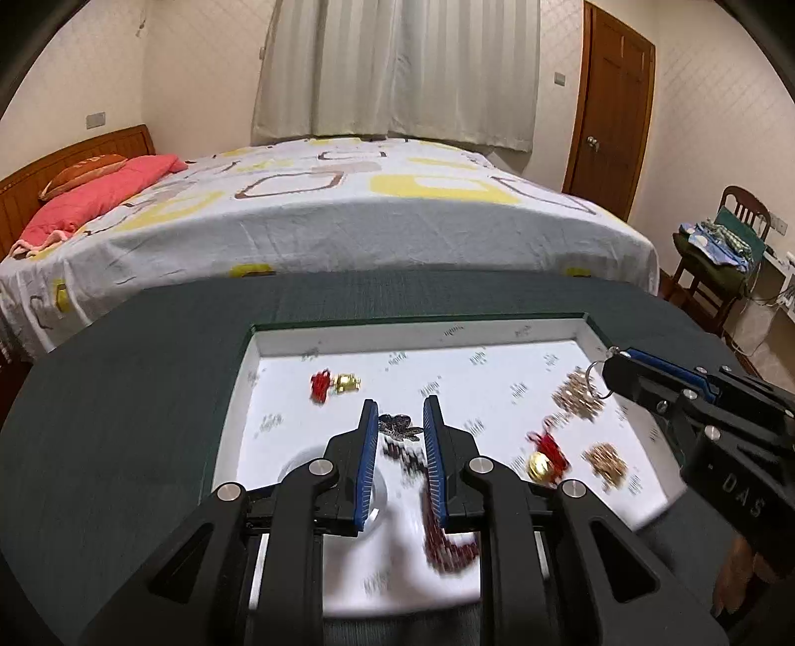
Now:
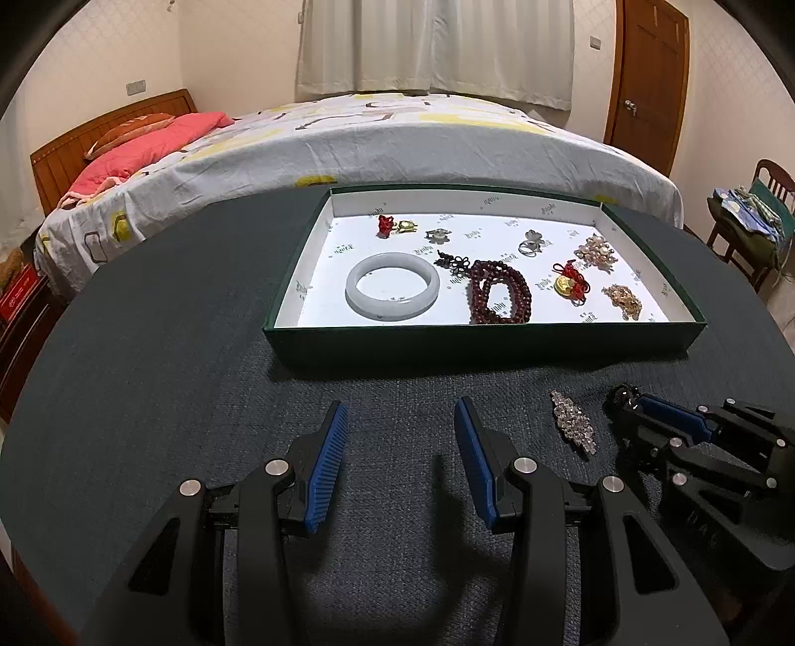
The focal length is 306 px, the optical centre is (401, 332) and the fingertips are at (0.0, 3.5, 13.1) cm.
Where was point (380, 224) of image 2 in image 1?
[313, 384]
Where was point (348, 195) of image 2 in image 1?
[276, 333]
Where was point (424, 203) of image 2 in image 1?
[370, 339]
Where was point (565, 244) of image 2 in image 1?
[541, 384]
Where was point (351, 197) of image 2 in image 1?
[279, 335]
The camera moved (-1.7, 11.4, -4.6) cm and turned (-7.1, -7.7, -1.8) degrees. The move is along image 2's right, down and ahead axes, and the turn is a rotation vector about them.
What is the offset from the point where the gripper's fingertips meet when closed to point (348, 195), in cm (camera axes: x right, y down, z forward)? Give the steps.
Match in image 1: (276, 333)
Lens distortion: too large to triangulate
Depth: about 30.2 cm
Right of the camera: about -5.7 cm
Down from the camera: about -14.8 cm
From the fingertips = (right, down, depth) - fingertips = (-5.7, -14.8, 30.2) - (0.0, 3.5, 13.1) = (-5.7, -18.3, 17.1) cm
Between the fingers? no
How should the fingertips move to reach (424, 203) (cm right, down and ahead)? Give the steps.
Match in image 1: (370, 339)
Lens distortion: too large to triangulate
Depth: about 31.0 cm
Right of the camera: about 2.5 cm
Down from the camera: about -14.0 cm
From the fingertips = (right, down, depth) - fingertips = (2.5, -14.0, 31.0) - (0.0, 3.5, 13.1) = (2.5, -17.5, 17.9) cm
Between the fingers? no
